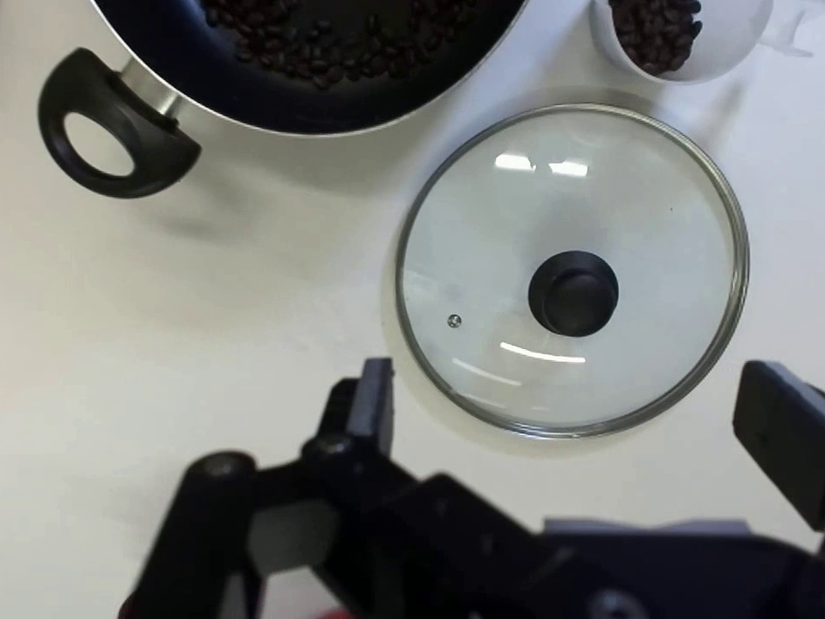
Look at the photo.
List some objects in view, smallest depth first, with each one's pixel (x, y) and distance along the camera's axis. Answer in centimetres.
1. black frying pan: [176, 49]; 38.0 cm
2. glass pot lid: [576, 270]; 41.5 cm

